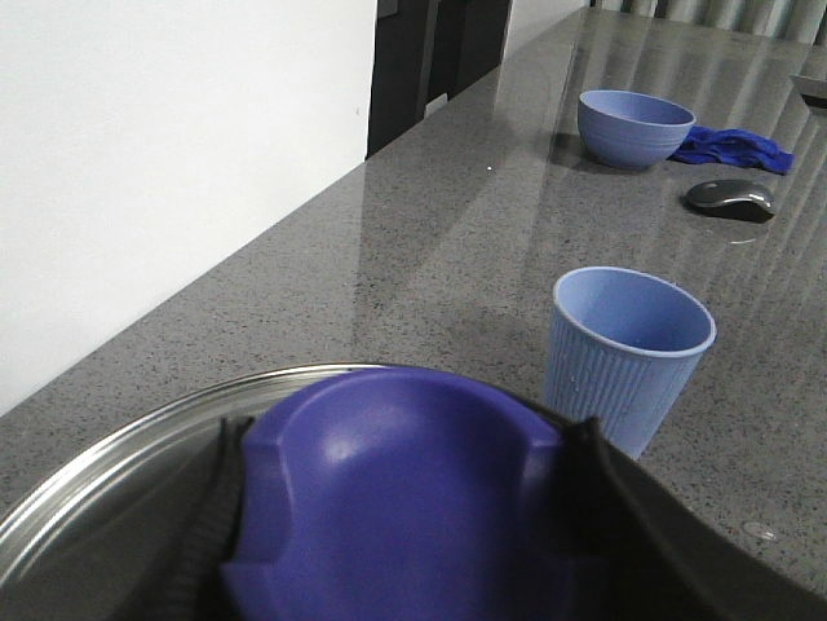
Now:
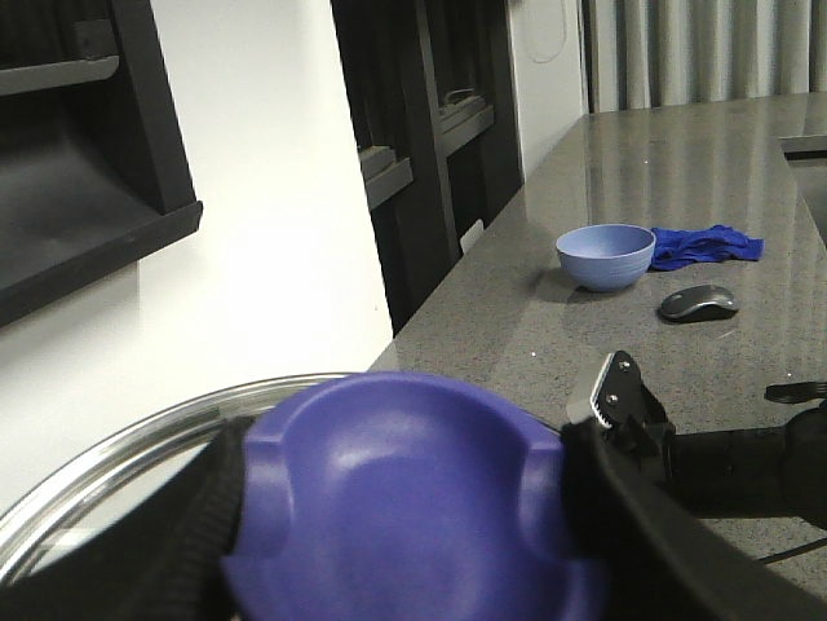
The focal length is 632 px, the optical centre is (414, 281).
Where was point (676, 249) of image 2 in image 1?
[701, 141]
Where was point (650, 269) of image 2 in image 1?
[672, 156]
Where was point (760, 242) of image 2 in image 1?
[790, 157]
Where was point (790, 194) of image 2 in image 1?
[808, 124]
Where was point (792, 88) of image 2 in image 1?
[798, 37]
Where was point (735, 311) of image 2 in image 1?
[771, 215]
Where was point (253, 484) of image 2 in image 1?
moved
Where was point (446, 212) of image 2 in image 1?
[423, 63]
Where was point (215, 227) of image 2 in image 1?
out of view
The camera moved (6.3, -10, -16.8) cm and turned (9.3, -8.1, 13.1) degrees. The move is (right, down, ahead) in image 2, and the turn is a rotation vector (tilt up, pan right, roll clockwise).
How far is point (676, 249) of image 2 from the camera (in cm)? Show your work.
Match in image 1: (701, 141)
Lens distortion: small
Without the rotation = (701, 141) rotated by (-9.3, 8.1, -13.1) degrees = (774, 165)
Parallax in x = 774 - 676 = 98 px
Pixels from centre = 774 - 414 = 360 px
Depth = (focal length * move right - pixels from centre * move ahead) / parallax = (632 * 6.3 - 360 * (-16.8)) / 98 = (3981.6 - (-6048)) / 98 = 10029.6 / 98 = 102.3 cm
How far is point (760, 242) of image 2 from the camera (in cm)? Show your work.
Match in image 1: (790, 157)
Lens distortion: small
Without the rotation = (790, 157) rotated by (-9.3, 8.1, -13.1) degrees = (878, 156)
Parallax in x = 878 - 760 = 118 px
Pixels from centre = 878 - 414 = 464 px
Depth = (focal length * move right - pixels from centre * move ahead) / parallax = (632 * 6.3 - 464 * (-16.8)) / 118 = (3981.6 - (-7795.2)) / 118 = 11776.8 / 118 = 99.8 cm
